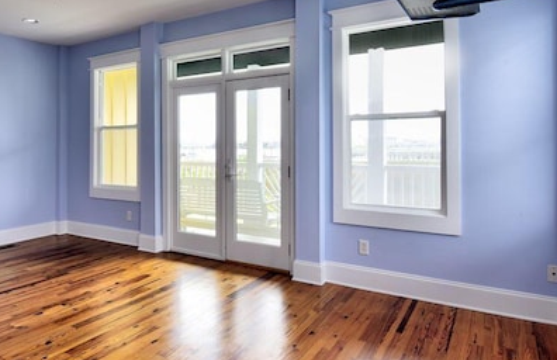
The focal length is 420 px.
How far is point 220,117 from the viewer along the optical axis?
451cm

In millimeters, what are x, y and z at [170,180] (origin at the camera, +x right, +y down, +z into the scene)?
(-1292, 8, 4818)

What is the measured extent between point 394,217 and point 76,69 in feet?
15.2

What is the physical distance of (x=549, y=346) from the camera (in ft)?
9.32

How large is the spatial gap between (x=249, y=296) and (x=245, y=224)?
1.08 m

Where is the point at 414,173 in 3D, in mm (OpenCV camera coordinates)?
(1107, -58, 3663)

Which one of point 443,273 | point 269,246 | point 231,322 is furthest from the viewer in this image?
point 269,246

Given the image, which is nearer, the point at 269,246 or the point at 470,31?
the point at 470,31

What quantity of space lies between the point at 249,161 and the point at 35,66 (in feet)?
11.2

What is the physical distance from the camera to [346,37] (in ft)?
12.5

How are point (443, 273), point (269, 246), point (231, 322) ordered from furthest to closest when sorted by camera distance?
point (269, 246) → point (443, 273) → point (231, 322)

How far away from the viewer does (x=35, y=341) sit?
250 centimetres

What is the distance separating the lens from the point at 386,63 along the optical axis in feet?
12.2

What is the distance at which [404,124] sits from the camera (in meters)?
3.66

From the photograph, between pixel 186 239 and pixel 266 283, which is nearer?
pixel 266 283

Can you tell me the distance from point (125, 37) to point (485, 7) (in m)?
3.95

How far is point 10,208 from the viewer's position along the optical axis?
16.5 ft

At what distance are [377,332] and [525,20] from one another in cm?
242

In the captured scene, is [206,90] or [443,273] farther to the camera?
[206,90]

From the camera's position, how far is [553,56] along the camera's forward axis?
3.13 meters

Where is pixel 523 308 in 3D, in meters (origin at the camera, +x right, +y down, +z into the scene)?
(1.71, 0.91, 3.26)

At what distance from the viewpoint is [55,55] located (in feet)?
18.1

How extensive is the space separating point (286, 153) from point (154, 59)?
6.62 ft
